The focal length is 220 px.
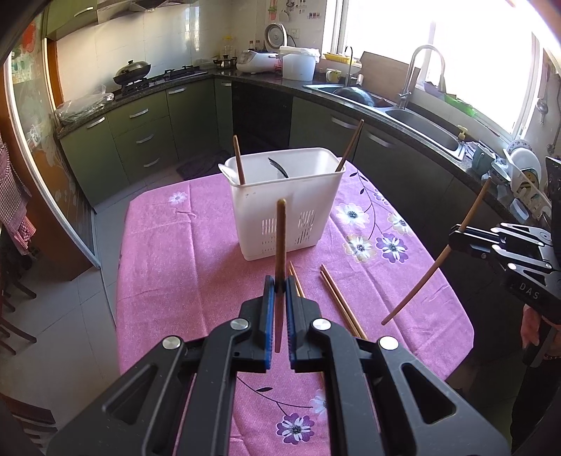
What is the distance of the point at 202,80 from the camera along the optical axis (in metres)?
1.29

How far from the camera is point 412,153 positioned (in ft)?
2.05

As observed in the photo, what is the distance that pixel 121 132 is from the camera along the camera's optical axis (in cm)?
112.7

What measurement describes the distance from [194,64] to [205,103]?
2.090 feet

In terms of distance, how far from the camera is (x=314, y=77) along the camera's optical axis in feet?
3.81

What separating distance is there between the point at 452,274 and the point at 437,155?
47.2 centimetres

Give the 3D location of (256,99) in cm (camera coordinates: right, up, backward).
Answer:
(-13.4, 78.8, -112.7)

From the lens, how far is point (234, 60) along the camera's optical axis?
1455mm

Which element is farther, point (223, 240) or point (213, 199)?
point (213, 199)

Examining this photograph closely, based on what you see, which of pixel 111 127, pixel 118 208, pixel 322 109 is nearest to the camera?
pixel 322 109

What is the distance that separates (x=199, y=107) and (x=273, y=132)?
2.521ft

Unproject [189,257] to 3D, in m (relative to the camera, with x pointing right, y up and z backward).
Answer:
(-0.152, -0.048, -0.342)

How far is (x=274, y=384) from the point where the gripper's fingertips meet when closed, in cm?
18.7

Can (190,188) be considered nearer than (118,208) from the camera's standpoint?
Yes

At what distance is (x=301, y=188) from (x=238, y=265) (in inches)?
6.56

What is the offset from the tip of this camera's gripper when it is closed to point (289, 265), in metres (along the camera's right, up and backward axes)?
(0.018, -0.022, -0.214)

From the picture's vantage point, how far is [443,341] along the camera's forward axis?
24.9cm

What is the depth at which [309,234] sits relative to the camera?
0.34m

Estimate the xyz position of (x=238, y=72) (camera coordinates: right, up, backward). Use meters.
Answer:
(-0.301, 1.174, -1.273)

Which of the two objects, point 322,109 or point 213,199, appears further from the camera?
point 322,109

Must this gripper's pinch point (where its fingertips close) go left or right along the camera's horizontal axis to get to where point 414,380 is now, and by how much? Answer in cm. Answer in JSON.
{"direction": "right", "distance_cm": 4.8}

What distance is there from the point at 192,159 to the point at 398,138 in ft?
5.48

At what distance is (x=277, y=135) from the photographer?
117.5 centimetres

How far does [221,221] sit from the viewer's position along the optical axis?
39.9cm

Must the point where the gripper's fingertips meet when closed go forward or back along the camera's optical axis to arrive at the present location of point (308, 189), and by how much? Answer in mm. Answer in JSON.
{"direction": "forward", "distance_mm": 126}

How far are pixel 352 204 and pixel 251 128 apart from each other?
1.14 m

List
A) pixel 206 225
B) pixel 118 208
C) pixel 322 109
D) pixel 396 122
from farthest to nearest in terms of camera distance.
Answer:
1. pixel 118 208
2. pixel 322 109
3. pixel 396 122
4. pixel 206 225
